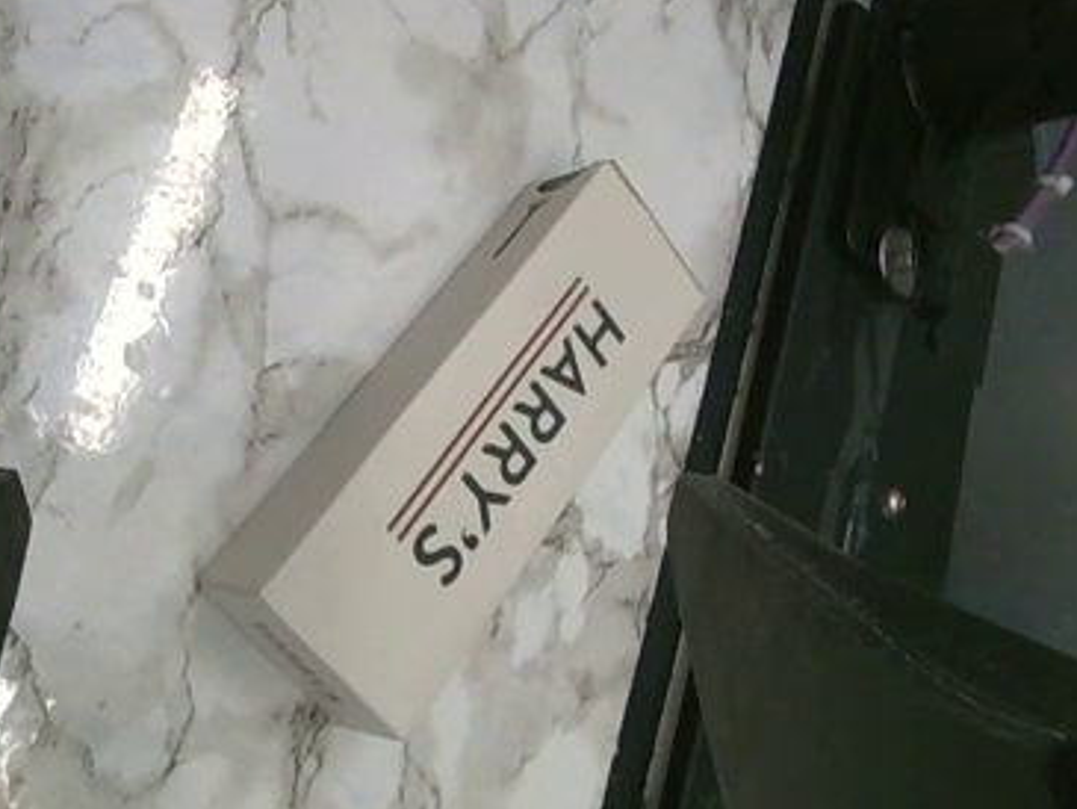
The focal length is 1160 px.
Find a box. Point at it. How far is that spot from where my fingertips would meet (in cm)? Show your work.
Where the fingertips would meet: pixel (345, 502), depth ≈ 14.9 cm
Box: pixel (376, 562), depth ≈ 28.2 cm
Ahead = object depth - fingertip depth = 28.2 - 14.9 = 13.3 cm
Right of the fingertips ≈ 0.2 cm
Down from the fingertips ≈ 3.1 cm
Straight-line distance = sqrt(ahead^2 + right^2 + down^2) = sqrt(13.3^2 + 0.2^2 + 3.1^2) = 13.7 cm
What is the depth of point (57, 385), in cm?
27.5
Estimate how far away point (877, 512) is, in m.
0.453
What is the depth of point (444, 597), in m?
0.293
